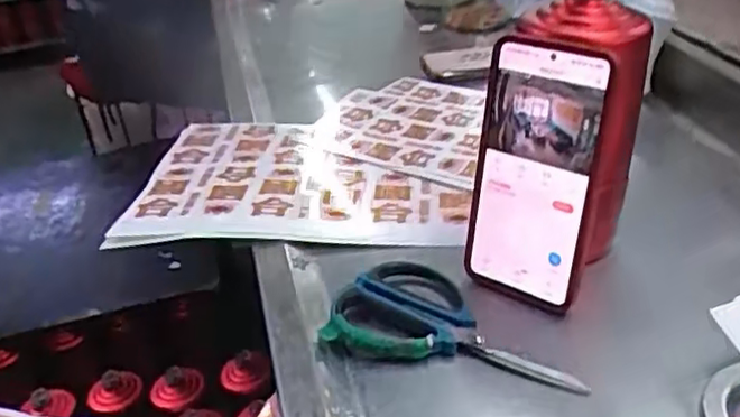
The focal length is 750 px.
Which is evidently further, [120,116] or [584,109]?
[120,116]

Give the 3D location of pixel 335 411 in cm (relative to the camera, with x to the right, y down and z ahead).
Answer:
(-1.9, 11.5, 42.4)

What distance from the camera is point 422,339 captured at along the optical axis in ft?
1.533

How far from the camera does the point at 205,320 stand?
1.251m

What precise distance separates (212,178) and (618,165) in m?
0.345

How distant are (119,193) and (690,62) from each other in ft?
3.391

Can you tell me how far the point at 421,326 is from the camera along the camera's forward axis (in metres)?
0.478

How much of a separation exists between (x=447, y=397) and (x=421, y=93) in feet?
1.581

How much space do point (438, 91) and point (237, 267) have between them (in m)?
0.560

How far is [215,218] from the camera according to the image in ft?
1.954

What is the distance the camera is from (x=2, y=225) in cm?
147.5

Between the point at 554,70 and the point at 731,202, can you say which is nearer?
the point at 554,70

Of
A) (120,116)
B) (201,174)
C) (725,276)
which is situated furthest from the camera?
(120,116)

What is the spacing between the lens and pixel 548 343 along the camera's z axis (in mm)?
488

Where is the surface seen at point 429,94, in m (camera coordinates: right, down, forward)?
(0.068, -0.129, 0.851)

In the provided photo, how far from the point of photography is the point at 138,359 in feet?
4.008

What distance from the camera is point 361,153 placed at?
0.708 metres

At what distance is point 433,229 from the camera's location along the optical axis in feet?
1.964

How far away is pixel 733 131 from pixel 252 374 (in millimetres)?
682

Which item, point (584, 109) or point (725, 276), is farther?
point (725, 276)

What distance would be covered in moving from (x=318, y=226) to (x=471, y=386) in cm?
20.3

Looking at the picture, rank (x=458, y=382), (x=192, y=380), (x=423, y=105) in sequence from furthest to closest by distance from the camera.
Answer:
(x=192, y=380) → (x=423, y=105) → (x=458, y=382)

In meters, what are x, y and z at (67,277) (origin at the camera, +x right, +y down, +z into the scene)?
(-0.557, 0.127, 1.388)
